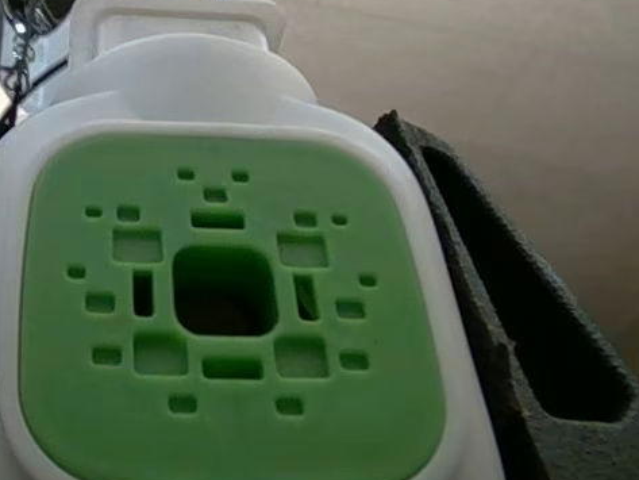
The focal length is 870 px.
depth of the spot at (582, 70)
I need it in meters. The spot at (582, 70) sits about 1.276 m away.
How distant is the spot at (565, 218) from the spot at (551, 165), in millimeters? Approximately 132 mm.
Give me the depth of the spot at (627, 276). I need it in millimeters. Maybe 1673 mm.
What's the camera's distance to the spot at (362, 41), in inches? Roughly 48.0 in from the viewpoint.
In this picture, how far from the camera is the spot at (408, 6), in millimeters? It's roughly 1175 mm from the lens.
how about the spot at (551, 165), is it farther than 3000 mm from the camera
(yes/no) No.
